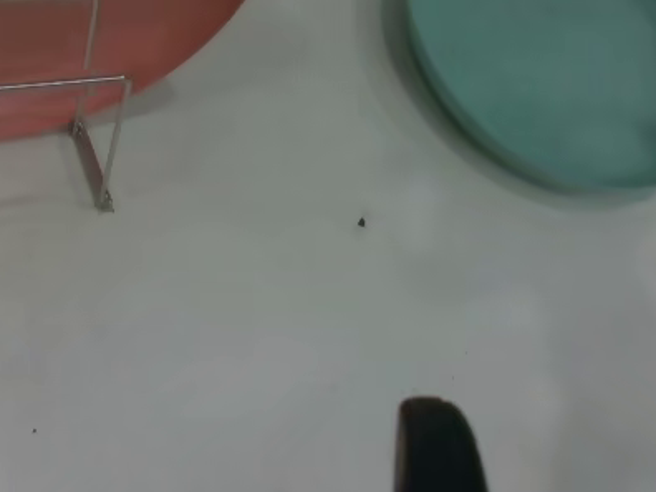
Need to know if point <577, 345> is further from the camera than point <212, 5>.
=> yes
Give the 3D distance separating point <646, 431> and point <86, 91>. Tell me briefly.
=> Roughly 12.1 inches.
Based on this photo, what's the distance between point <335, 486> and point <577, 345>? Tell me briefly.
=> Best guess: 6.0 inches.
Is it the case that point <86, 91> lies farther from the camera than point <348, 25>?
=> no
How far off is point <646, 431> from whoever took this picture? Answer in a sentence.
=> I'd estimate 19.7 inches.
